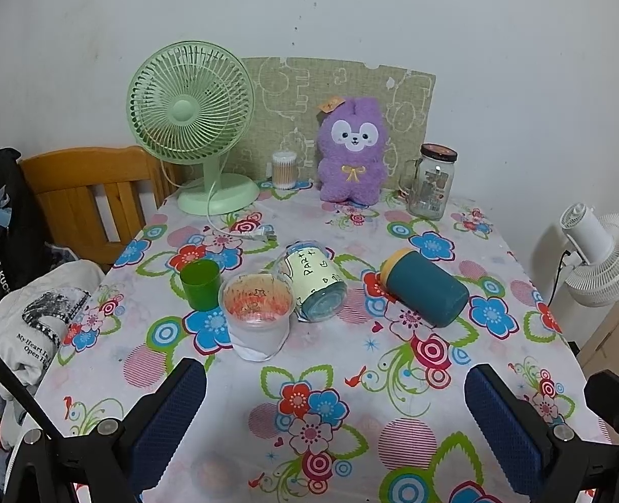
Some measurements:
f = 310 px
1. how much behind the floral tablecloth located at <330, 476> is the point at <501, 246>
Roughly 31.0 cm
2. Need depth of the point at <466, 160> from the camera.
Roughly 65.2 cm
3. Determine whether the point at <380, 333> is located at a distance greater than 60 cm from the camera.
No
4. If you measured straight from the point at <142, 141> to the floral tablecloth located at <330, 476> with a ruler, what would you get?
Roughly 55.0 cm
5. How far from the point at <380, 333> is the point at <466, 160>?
Roughly 52.2 cm
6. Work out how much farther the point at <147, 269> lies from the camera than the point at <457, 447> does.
Roughly 20.9 cm
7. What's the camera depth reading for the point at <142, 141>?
Roughly 46.1 cm
